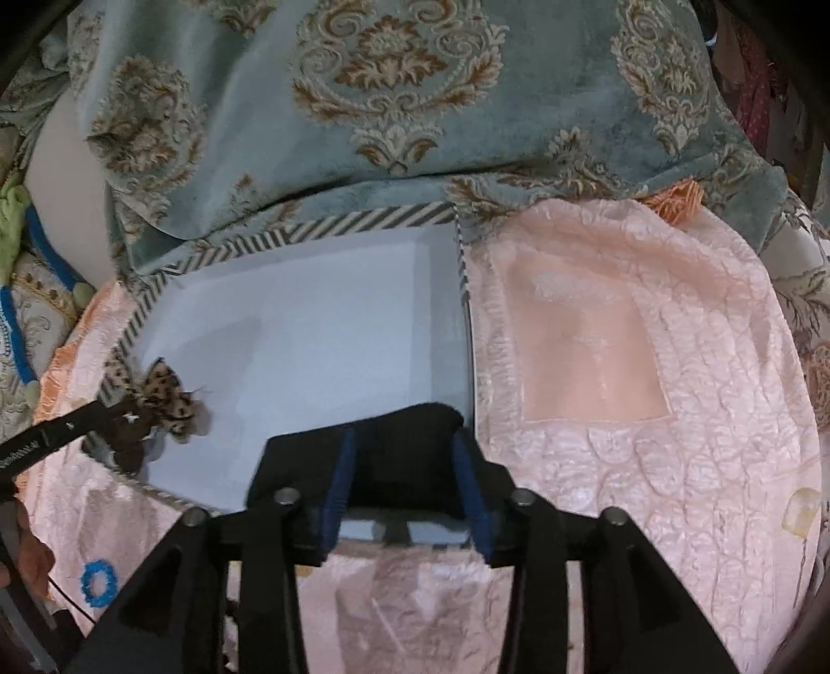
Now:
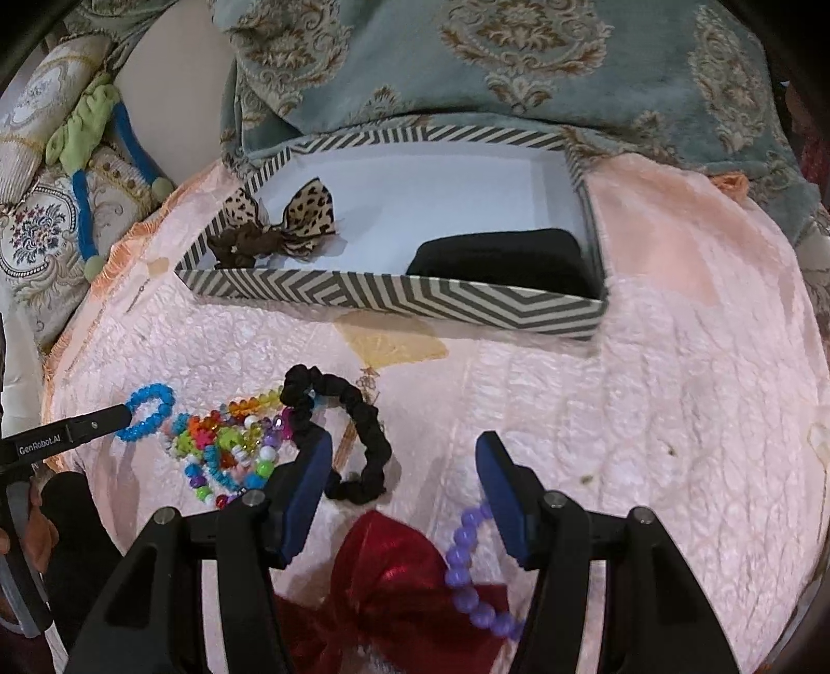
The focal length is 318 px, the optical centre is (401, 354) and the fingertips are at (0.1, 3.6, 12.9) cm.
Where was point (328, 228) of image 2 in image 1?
[186, 412]
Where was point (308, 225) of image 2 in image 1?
[172, 404]
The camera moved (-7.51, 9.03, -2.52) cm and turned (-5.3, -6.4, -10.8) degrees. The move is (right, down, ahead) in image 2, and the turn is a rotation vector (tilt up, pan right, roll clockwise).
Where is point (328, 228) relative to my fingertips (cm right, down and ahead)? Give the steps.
In image 1: (186, 412)
Lens distortion: too large to triangulate
Estimated depth ≈ 22.3 cm
Right of the camera ≈ -5.5 cm
Down from the camera ≈ -9.5 cm
From the fingertips = (right, down, depth) - fingertips = (-5.5, -9.5, 22.3) - (0.1, 3.6, 12.9) = (-5.6, -13.1, 9.4) cm
Would closing now pinch that exact spot? no
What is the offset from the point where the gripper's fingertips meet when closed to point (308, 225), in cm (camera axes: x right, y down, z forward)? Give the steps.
In image 1: (172, 404)
Lens distortion: too large to triangulate
Estimated depth ≈ 23.0 cm
Right of the camera ≈ -7.3 cm
Down from the camera ≈ -10.2 cm
From the fingertips = (right, down, depth) - fingertips = (-7.3, -10.2, 23.0) - (0.1, 3.6, 12.9) = (-7.4, -13.8, 10.1) cm
Would closing now pinch that exact spot? no
